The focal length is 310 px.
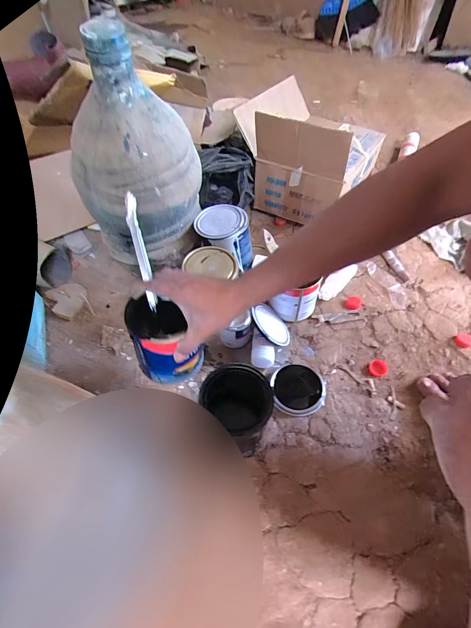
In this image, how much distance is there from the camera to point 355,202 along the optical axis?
331 mm

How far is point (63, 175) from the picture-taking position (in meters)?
0.707

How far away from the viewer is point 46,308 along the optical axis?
2.213 feet

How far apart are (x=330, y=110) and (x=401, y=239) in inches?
41.60

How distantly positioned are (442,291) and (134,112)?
72.2 cm

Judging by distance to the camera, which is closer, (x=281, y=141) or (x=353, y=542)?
(x=353, y=542)

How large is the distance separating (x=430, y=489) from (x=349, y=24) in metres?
2.089

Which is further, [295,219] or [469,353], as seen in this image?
[295,219]

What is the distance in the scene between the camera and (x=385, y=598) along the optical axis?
0.413 metres

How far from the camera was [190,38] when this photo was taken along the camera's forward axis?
185.1 cm

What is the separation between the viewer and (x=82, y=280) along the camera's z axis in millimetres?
724

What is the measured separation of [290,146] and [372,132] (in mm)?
338

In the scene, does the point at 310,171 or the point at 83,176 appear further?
the point at 310,171

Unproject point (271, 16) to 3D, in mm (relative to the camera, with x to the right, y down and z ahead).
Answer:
(215, -1776, 1836)

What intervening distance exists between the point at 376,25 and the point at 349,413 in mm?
2096

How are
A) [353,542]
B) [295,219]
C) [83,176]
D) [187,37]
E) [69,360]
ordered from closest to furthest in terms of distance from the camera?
[353,542] → [83,176] → [69,360] → [295,219] → [187,37]

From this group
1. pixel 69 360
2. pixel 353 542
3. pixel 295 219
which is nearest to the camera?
pixel 353 542

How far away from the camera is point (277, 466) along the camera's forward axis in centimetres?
50.8

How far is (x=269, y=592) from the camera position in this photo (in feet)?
1.387

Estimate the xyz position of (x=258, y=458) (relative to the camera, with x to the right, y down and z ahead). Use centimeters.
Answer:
(3.9, 24.1, 51.3)

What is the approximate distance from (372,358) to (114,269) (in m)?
0.615

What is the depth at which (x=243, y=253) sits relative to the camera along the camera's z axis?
0.683m

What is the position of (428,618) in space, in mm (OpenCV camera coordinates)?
(252, 396, 401)
